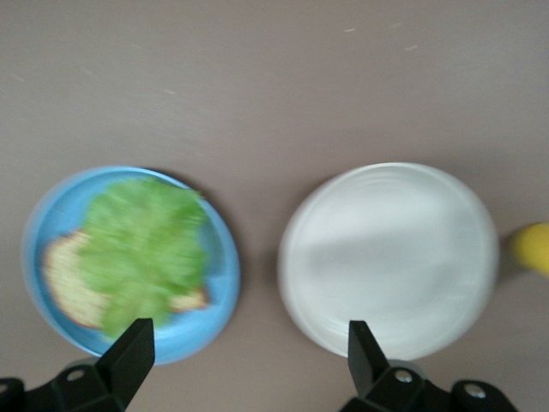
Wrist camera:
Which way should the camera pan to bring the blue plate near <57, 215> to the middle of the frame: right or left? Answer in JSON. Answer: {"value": "left"}
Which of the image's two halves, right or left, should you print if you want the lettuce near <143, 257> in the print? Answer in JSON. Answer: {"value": "left"}
